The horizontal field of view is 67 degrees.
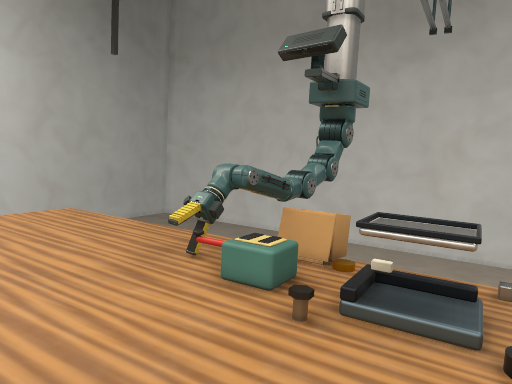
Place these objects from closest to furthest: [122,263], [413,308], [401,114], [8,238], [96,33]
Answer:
[413,308]
[122,263]
[8,238]
[401,114]
[96,33]

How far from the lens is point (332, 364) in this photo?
0.515 metres

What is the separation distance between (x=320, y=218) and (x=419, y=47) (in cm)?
407.4

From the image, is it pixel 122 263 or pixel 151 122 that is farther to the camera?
pixel 151 122

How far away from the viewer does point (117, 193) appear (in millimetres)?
5547

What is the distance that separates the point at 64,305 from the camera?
0.658 metres

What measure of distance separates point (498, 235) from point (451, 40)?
2149 mm

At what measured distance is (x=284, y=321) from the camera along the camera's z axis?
2.103 feet

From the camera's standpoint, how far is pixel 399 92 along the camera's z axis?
175.61 inches

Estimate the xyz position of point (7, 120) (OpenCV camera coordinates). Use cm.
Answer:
(-270.3, -77.8, 417.7)

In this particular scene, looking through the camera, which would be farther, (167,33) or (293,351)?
(167,33)

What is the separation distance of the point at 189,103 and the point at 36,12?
230.9 centimetres

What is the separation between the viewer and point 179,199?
20.496 ft

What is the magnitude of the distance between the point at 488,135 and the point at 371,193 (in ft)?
4.486

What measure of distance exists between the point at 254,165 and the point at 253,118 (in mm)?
667

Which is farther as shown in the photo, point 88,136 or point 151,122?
point 151,122

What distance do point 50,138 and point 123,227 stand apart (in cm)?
393.1

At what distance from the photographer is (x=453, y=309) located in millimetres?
654

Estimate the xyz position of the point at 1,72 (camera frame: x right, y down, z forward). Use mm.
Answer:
(-2704, -1270, 4081)

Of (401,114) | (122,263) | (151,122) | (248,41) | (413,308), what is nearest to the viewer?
(413,308)

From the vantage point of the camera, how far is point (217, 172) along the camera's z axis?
1.061 metres

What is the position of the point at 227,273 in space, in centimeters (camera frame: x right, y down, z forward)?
(-6.1, 17.4, 82.0)

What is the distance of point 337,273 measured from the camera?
3.032 ft
